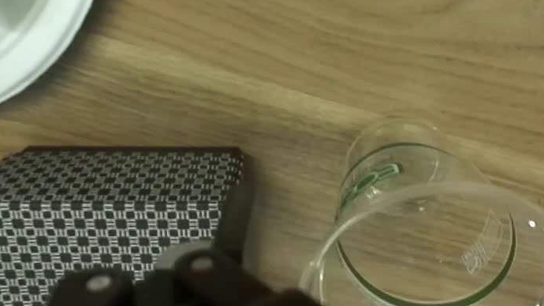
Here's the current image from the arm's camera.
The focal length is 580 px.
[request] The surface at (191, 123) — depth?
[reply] 28.9 centimeters
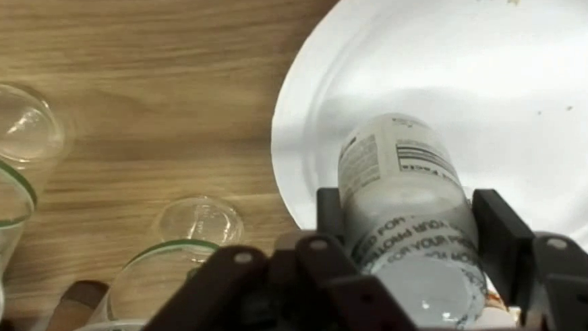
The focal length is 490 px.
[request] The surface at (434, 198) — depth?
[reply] 15.1 centimeters
